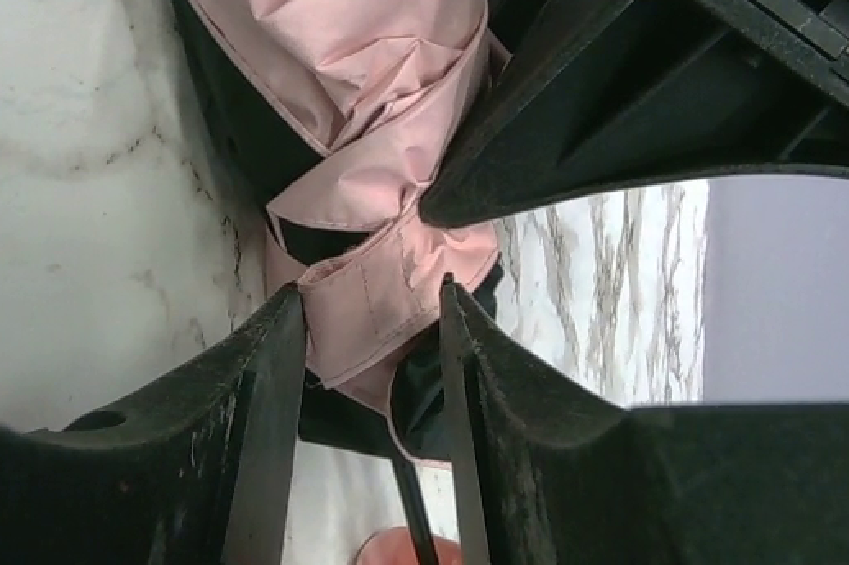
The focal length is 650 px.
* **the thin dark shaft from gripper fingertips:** 0.097 m
